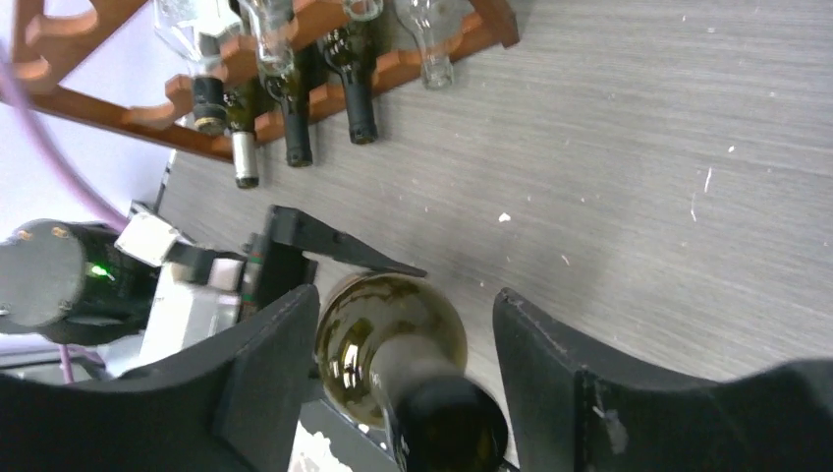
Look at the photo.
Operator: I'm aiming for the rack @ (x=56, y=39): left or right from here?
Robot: left
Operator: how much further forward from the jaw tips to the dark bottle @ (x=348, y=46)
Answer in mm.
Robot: roughly 349 mm
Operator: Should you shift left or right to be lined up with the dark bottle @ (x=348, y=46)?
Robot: left
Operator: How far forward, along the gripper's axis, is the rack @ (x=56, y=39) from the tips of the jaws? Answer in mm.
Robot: roughly 258 mm
